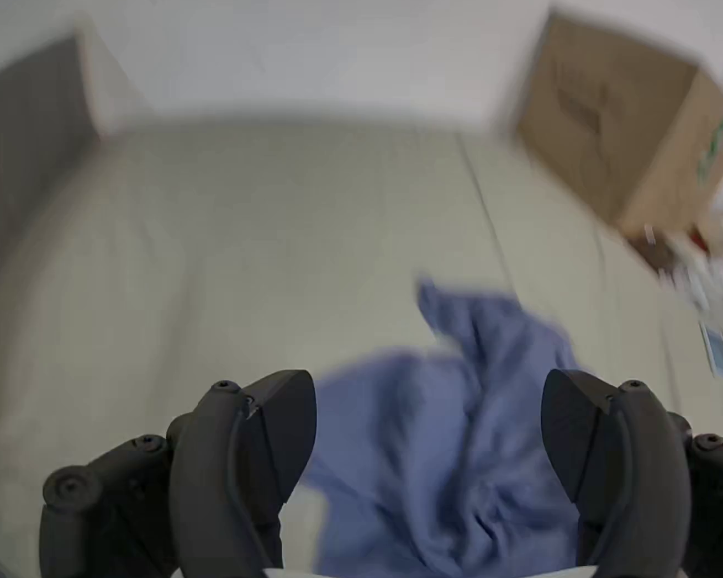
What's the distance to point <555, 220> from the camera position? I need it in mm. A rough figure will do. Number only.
645
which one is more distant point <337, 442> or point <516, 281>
point <516, 281>
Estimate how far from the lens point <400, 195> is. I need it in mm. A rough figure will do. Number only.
640
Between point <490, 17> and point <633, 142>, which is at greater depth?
point <490, 17>
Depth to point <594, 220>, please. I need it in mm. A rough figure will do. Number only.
676
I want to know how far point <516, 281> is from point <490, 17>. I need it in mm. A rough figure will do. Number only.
861
